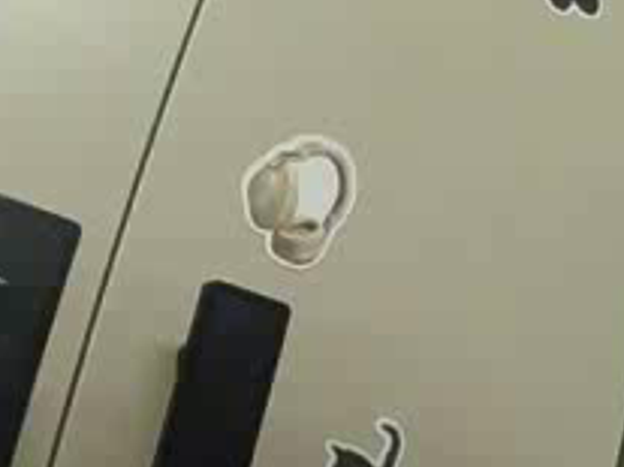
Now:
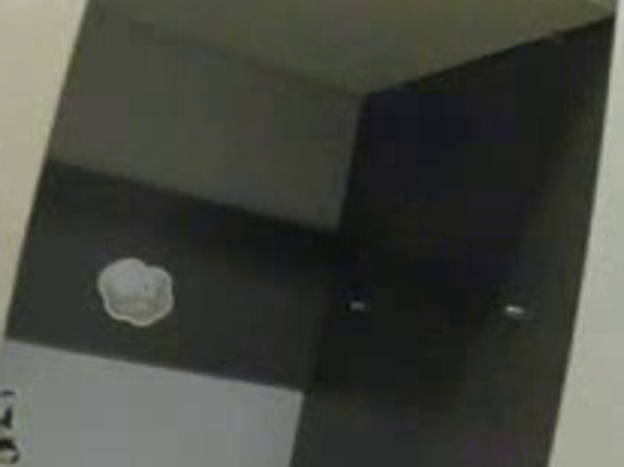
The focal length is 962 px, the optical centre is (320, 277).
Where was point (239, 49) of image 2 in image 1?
hidden
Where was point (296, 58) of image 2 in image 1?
hidden
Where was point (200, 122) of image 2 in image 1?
hidden
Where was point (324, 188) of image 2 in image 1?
hidden
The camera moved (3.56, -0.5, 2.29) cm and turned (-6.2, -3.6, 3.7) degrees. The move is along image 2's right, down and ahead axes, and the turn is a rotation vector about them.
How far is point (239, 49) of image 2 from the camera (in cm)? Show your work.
Match in image 1: hidden, so can't triangulate
Depth by eye: about 62.6 cm
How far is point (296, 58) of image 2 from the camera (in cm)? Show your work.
Match in image 1: hidden, so can't triangulate
Depth by eye: about 61.7 cm
